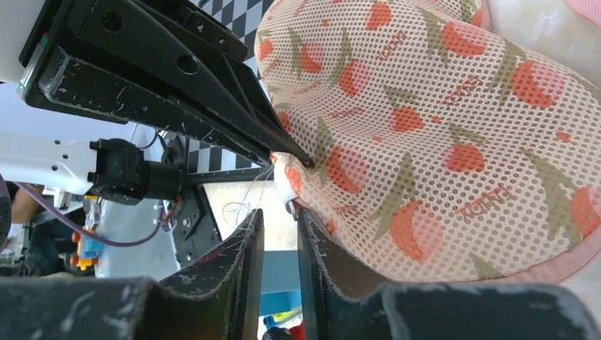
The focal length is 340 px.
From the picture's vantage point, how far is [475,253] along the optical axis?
0.442 ft

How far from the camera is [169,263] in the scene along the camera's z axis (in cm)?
56.6

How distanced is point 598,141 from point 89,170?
50.4 cm

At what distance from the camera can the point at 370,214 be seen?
160mm

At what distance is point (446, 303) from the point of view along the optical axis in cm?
3.3

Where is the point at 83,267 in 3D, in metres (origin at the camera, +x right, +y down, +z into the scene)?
(-0.609, 0.275, 0.913)

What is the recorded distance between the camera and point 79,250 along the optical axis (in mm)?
909

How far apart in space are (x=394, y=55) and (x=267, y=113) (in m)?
0.085

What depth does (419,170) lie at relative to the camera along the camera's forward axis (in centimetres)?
15.9

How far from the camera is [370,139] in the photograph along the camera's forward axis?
0.178m

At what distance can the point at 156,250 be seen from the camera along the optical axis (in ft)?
2.019

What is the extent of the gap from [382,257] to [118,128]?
0.806m

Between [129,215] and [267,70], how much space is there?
0.655 meters

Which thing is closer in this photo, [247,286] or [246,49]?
[247,286]

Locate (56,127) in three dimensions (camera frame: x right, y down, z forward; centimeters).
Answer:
(-53.8, -9.3, 71.2)

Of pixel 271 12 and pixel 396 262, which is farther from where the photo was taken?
pixel 271 12

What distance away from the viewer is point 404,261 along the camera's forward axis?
145 millimetres

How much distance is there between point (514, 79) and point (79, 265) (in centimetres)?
107.8

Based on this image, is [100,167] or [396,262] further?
[100,167]

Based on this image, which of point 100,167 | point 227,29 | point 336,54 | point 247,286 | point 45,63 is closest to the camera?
point 247,286

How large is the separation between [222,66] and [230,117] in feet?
0.134

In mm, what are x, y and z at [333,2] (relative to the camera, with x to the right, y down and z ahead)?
(22, -113, 226)

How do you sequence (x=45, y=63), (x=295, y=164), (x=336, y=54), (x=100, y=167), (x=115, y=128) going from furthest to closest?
(x=115, y=128)
(x=100, y=167)
(x=336, y=54)
(x=295, y=164)
(x=45, y=63)
